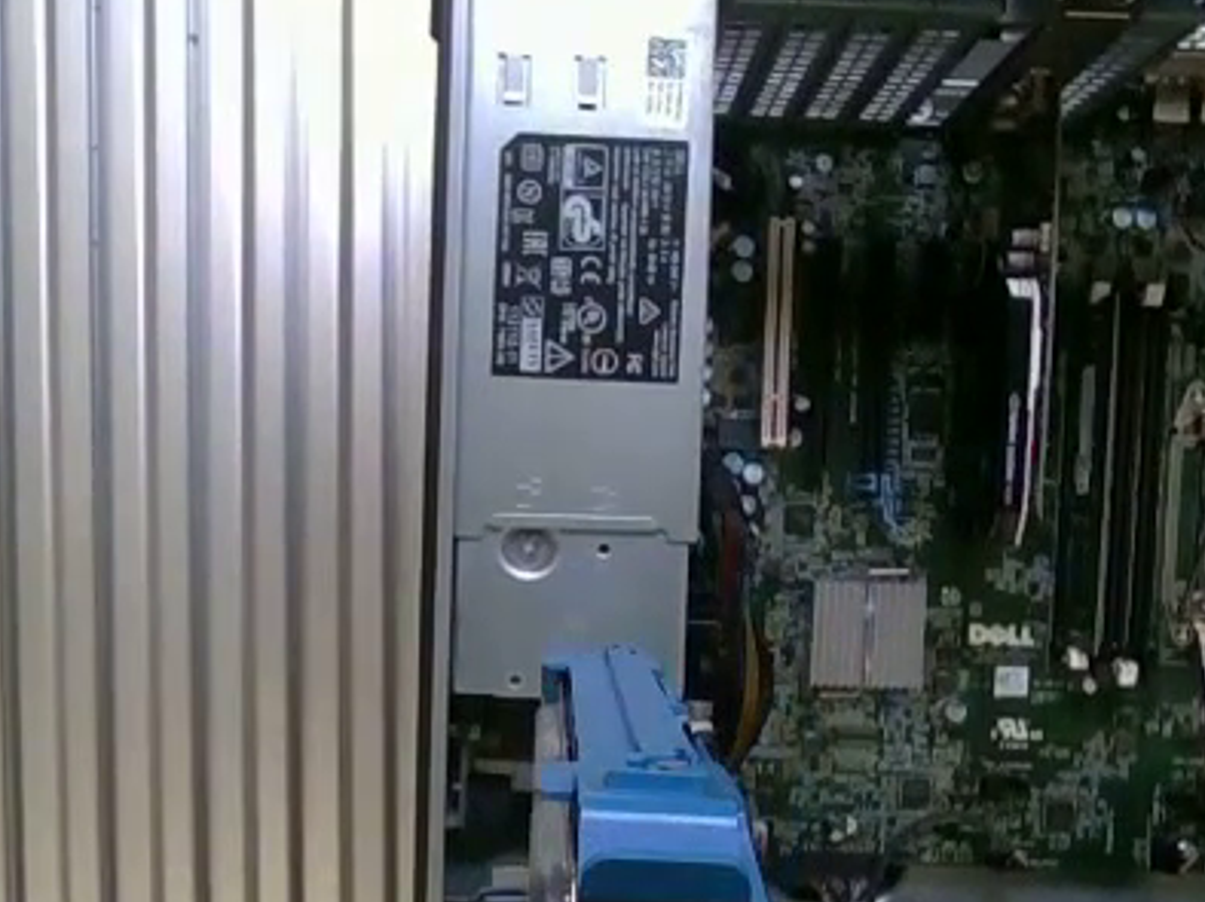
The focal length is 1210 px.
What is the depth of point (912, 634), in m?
0.47
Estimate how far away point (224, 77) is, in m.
0.48
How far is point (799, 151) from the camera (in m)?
0.46
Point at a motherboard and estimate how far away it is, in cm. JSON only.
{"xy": [1096, 570], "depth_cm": 46.7}
